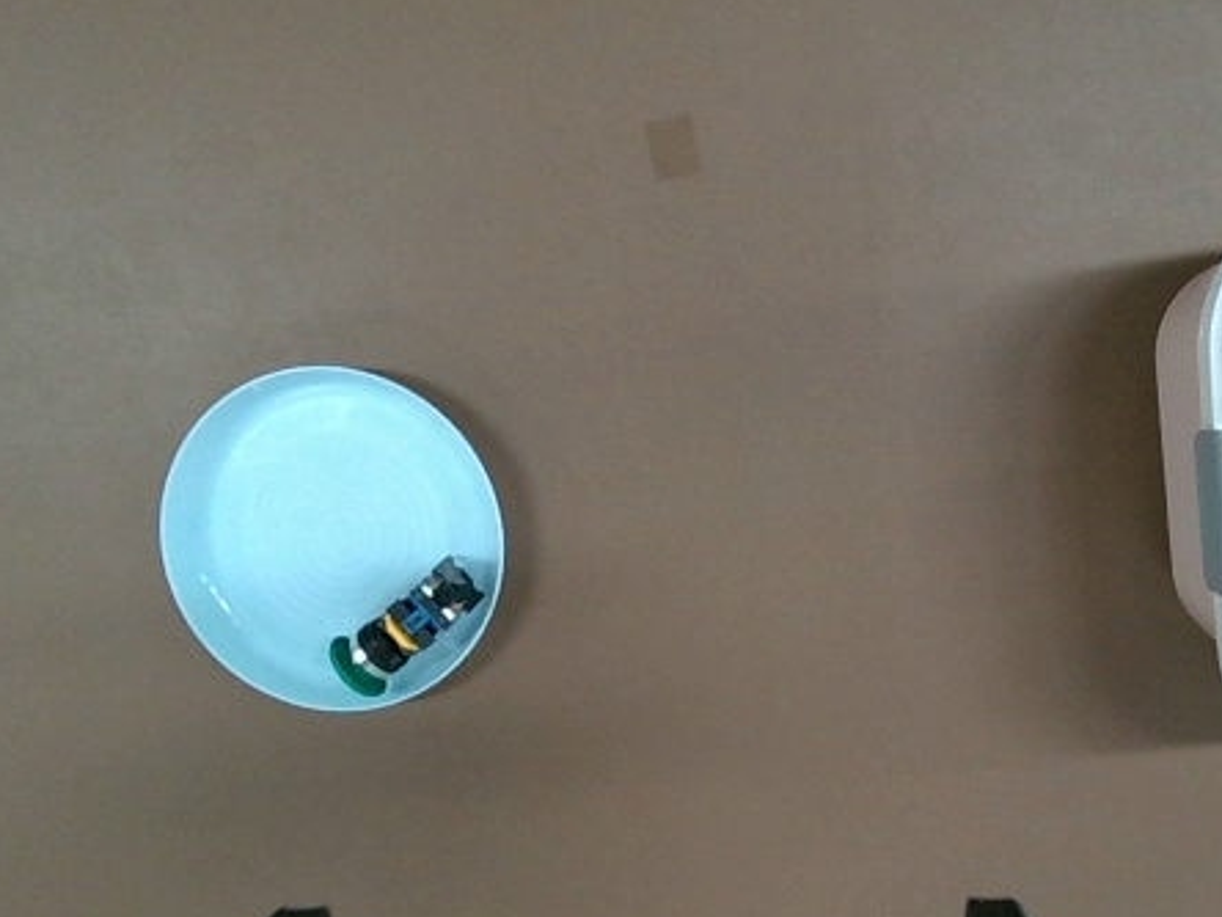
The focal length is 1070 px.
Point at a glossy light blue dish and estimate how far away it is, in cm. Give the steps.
Pixel: (320, 491)
Edge pixels: (331, 367), (331, 709)
Span in the image = 709 - 367 = 342 px
Actual span ≈ 18.2 cm
Depth = focal length × actual span / span in the image = 1070 × 18.2 / 342 = 56.9 cm
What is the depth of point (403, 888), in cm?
60.5
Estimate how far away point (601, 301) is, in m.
0.550
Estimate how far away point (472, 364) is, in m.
0.558
